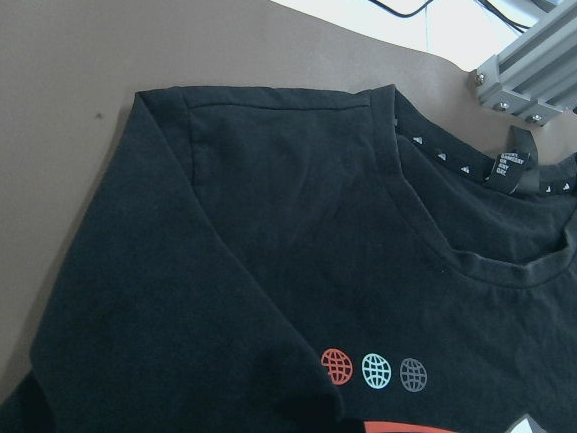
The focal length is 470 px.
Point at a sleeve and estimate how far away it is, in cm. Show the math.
Position in the image: (160, 338)
Endpoints: (64, 264), (333, 387)
Apparent size = sqrt((333 - 64)^2 + (387 - 264)^2) = 296 px
Physical size ≈ 13.8 cm
Distance = focal length * physical size / apparent size = 470 * 13.8 / 296 = 21.9 cm
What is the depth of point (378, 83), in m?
0.320
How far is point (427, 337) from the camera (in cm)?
26.5
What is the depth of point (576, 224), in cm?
34.4
